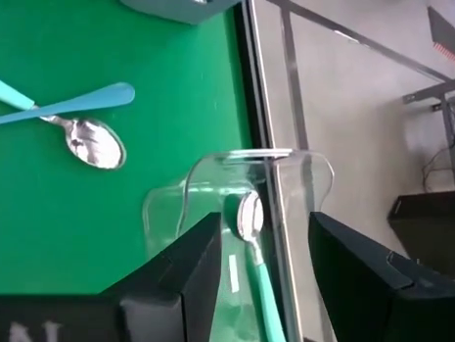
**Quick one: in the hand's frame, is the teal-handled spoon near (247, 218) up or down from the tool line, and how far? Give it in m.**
down: 0.116

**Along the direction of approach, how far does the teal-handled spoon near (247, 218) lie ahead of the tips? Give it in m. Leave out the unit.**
0.221

